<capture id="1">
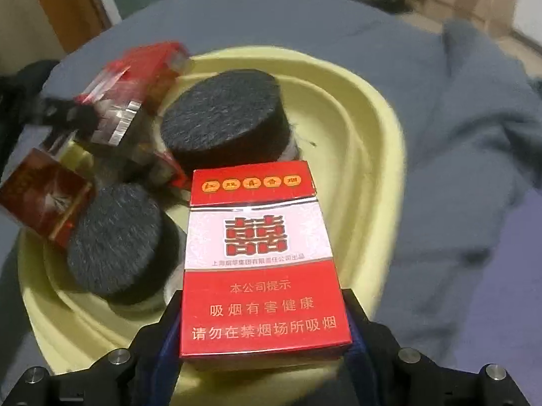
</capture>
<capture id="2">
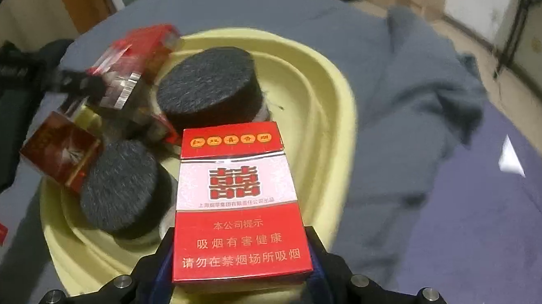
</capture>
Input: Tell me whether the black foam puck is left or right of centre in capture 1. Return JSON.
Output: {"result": "left"}
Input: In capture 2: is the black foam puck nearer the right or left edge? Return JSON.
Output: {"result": "left"}
